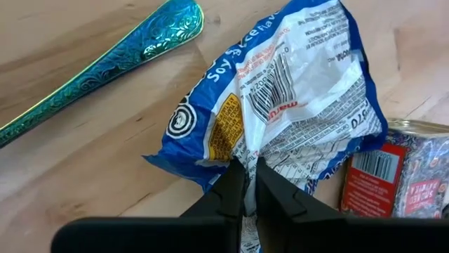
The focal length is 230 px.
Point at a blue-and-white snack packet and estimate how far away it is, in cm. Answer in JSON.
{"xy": [281, 98], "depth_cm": 10.0}
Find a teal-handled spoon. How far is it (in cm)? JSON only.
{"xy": [105, 70], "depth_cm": 10.0}
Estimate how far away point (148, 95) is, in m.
0.11
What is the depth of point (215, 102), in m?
0.09
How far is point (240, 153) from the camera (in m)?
0.09
